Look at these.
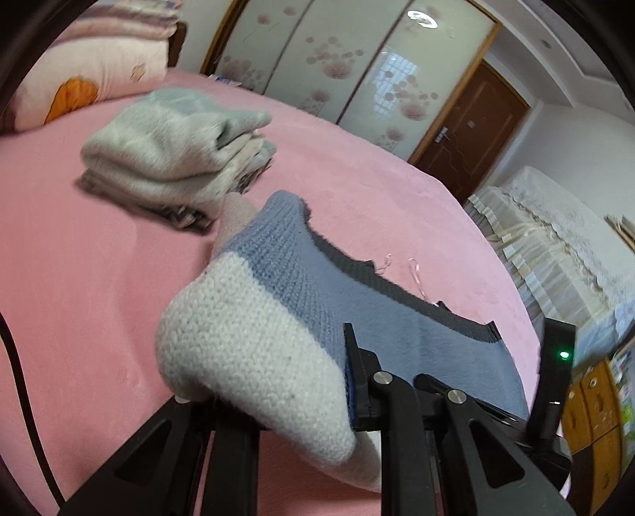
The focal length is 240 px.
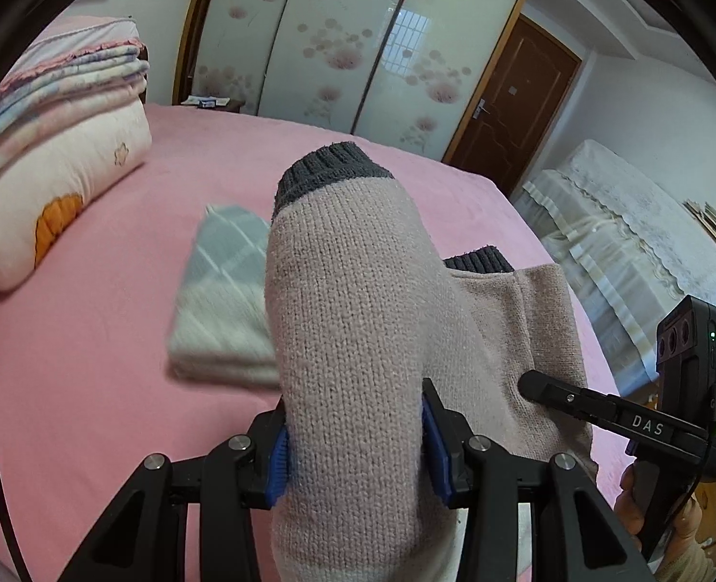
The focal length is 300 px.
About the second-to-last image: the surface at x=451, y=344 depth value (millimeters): 251
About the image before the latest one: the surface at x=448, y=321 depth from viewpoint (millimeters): 285
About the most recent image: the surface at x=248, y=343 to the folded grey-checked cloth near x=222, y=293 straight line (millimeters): 70
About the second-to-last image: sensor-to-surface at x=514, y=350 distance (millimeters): 348
